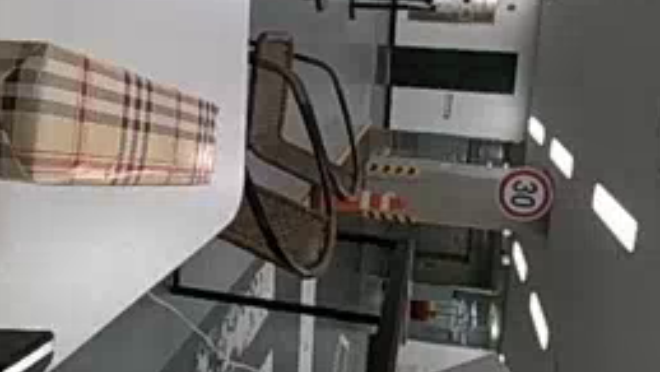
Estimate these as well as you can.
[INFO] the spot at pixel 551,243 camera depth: 7.6 metres
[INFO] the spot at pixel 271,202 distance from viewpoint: 1.6 metres
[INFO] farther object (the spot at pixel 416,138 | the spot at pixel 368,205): The spot at pixel 416,138
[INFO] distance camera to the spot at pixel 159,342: 2.4 metres
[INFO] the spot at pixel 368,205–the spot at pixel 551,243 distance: 3.9 metres
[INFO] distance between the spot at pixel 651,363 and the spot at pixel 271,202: 3.9 metres
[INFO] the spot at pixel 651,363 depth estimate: 4.3 metres
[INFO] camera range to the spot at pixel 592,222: 5.9 metres
